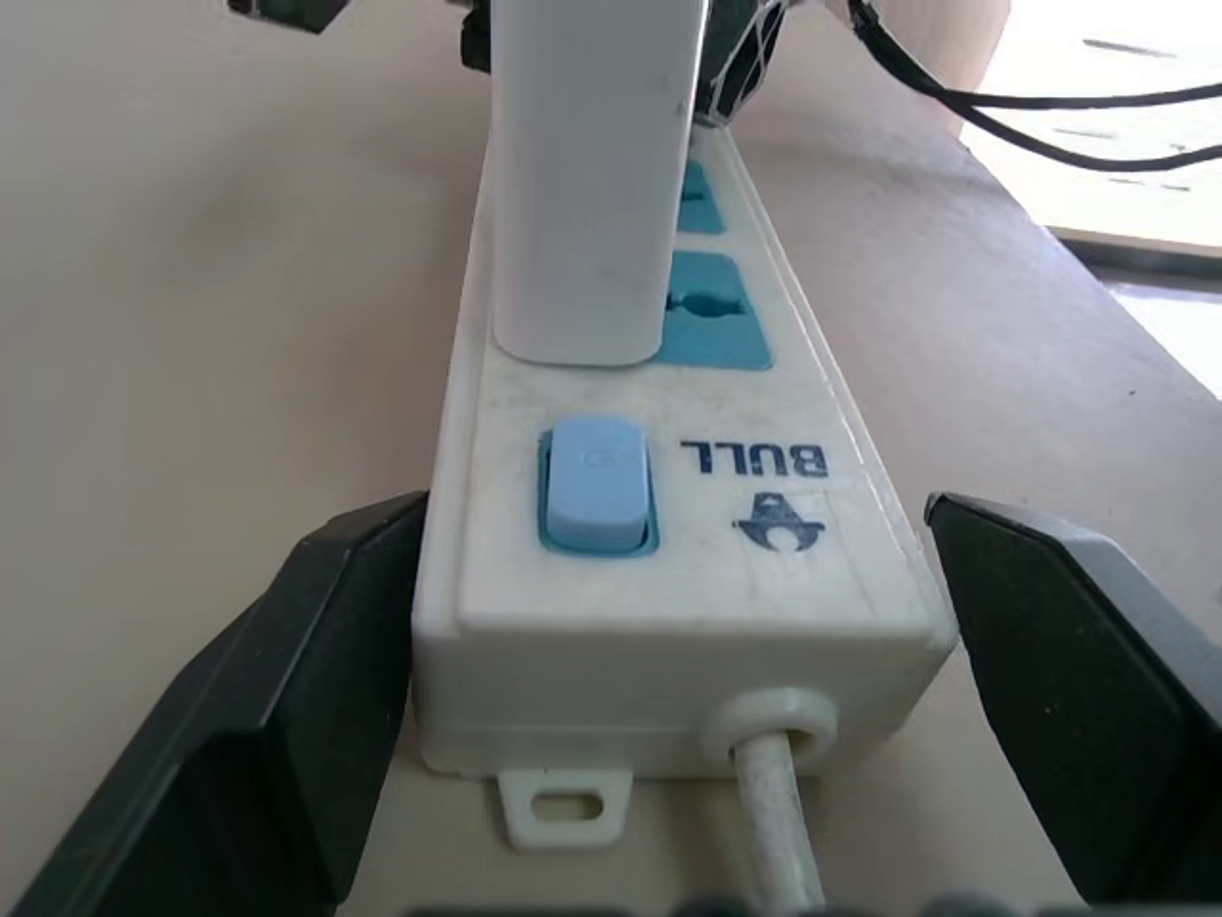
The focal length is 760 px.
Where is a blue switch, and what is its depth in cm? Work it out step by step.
Pixel: (596, 488)
Edge pixels: (547, 484), (648, 484)
Span in the image = 648 - 547 = 101 px
Physical span ≈ 1.1 cm
Depth = focal length * physical span / span in the image = 760 * 1.1 / 101 = 8.3 cm
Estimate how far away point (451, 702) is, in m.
0.079
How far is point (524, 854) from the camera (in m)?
0.090
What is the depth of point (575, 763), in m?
0.093
